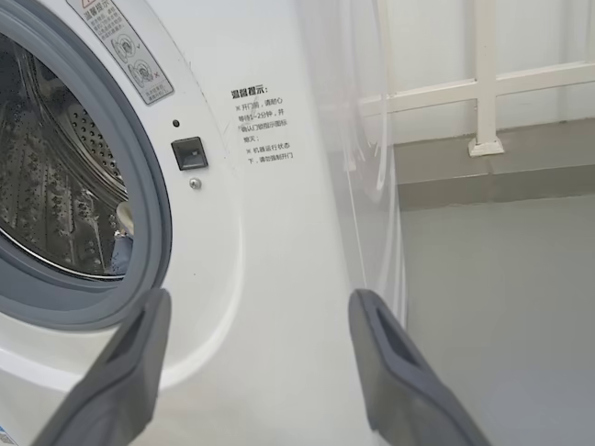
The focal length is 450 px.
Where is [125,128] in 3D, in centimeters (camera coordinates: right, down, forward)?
(-11.9, -6.6, 30.3)

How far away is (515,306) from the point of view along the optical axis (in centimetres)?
75.1

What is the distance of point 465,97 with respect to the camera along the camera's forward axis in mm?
1005

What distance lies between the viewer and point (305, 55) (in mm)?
242

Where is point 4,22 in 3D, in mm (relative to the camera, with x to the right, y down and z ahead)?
(-193, -133, 276)

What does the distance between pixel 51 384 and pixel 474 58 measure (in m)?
0.966

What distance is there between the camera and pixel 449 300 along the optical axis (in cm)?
79.2

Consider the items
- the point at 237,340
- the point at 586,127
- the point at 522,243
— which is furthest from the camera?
the point at 586,127

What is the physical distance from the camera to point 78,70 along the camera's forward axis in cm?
28.6

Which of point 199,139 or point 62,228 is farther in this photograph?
point 62,228

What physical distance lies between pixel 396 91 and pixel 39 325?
0.861 metres

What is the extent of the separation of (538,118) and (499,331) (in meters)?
0.631

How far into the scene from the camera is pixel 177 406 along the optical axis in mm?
429

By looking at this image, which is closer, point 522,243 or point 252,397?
point 252,397

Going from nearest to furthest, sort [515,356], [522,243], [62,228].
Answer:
1. [62,228]
2. [515,356]
3. [522,243]

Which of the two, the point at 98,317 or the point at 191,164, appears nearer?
the point at 191,164

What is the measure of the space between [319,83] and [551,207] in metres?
0.858

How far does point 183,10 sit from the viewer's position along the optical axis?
0.239m

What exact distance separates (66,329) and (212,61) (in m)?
0.340

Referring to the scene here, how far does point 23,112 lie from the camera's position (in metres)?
0.648

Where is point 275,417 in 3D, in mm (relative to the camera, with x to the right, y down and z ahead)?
(-19, 176, 401)

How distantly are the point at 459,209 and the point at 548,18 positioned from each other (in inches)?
16.25

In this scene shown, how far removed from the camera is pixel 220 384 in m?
0.394
